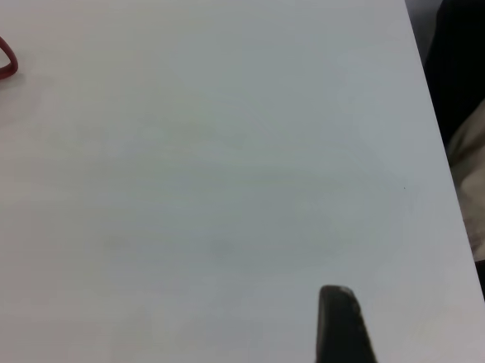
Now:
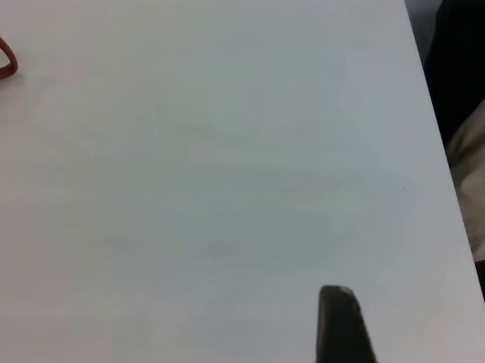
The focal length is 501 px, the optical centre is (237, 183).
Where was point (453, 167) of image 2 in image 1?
[453, 167]
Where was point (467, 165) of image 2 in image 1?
[467, 165]
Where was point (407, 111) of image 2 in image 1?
[407, 111]
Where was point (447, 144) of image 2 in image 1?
[447, 144]
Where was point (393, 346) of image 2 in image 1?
[393, 346]
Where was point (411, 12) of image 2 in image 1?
[412, 12]
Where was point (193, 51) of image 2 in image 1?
[193, 51]
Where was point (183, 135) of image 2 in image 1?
[183, 135]
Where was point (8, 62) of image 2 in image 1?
[9, 62]
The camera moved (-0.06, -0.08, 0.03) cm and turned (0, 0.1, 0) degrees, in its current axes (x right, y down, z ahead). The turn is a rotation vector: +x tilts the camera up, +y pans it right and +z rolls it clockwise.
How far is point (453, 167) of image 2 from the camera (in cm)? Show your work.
Same point in image 1: (453, 167)
Lens distortion: small
With the camera's turn undone = (453, 167) rotated by (0, -0.1, 0) degrees = (452, 167)
Disparity in x = 452 − 453 = -1 px, too small to triangulate
Depth ≈ 76.1 cm
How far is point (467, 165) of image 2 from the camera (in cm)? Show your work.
Same point in image 1: (467, 165)
Lens distortion: small
With the camera's turn undone = (467, 165) rotated by (0, -0.1, 0) degrees = (466, 165)
Disparity in x = 466 − 467 = -1 px, too small to triangulate
Depth ≈ 72.2 cm
